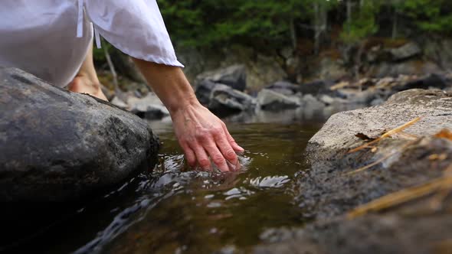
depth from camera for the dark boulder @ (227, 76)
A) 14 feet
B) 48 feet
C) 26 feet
A)
